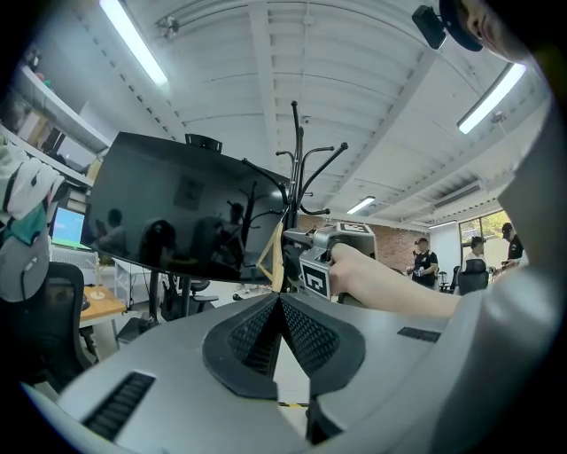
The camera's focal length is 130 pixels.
In the depth comparison of the surface at (241, 183) and the surface at (321, 185), the closer one is the surface at (241, 183).
The estimated depth of the surface at (208, 203) from the camera is 0.63 m.
Between the surface at (388, 199) and the surface at (357, 214), the lens is nearest to the surface at (388, 199).
The surface at (388, 190) has a depth from the camera of 2.89 m.
